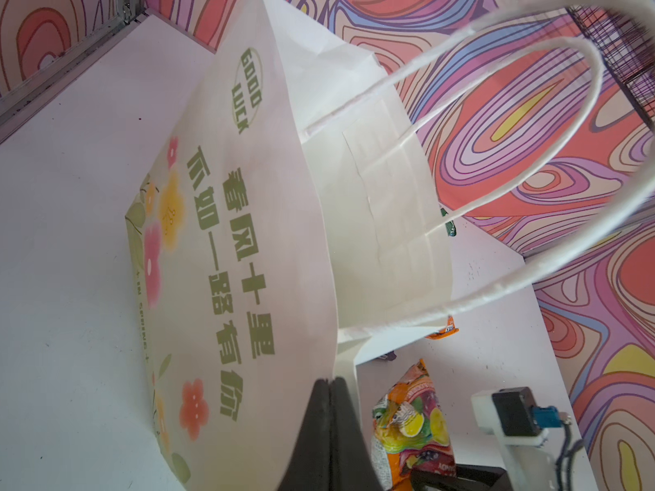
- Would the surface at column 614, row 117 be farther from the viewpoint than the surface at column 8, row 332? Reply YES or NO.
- YES
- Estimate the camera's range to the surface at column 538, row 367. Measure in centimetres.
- I'd say 65.9 cm.
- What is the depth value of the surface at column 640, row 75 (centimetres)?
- Depth: 50.2 cm.
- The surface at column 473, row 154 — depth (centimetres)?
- Estimated at 67.8 cm.
